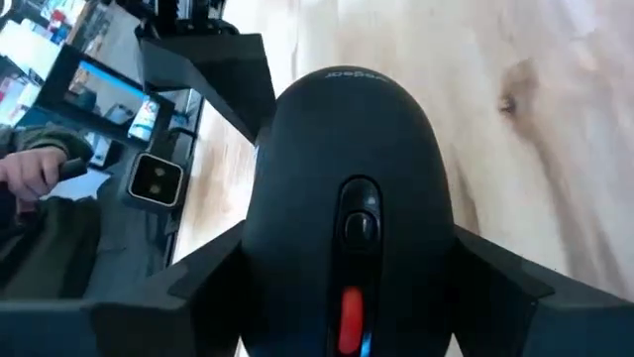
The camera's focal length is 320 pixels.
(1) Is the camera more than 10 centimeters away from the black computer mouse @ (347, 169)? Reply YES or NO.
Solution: NO
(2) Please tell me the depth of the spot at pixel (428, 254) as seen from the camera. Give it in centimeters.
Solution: 7.6 centimeters
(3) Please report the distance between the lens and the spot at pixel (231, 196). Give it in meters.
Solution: 0.243 meters
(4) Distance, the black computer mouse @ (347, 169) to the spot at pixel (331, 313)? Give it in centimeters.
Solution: 3.3 centimeters
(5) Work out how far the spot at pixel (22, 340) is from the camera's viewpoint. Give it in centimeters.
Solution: 3.4 centimeters
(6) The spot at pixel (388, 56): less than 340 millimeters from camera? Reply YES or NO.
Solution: YES
